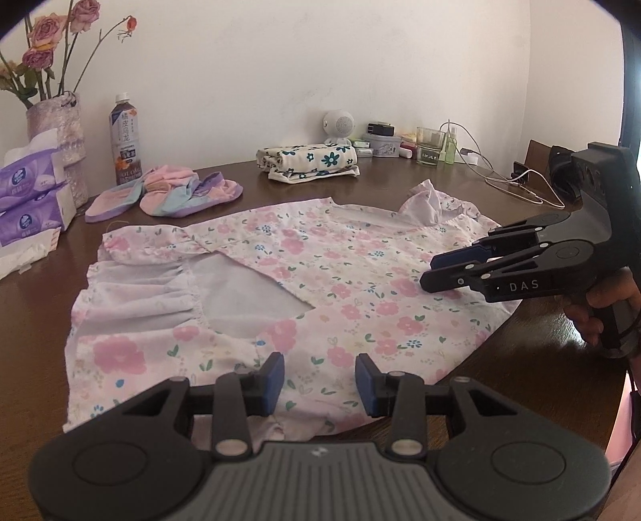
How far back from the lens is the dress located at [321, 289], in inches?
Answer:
About 9.5 inches from the camera.
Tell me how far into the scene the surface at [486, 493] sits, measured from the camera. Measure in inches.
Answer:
I'd estimate 1.6 inches.
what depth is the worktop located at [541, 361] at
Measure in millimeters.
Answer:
It's about 181 millimeters away.
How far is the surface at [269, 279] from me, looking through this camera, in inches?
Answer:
Roughly 9.8 inches.
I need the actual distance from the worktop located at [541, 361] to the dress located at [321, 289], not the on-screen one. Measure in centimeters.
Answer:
Close to 19.1 centimeters.
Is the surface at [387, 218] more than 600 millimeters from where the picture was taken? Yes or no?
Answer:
No.
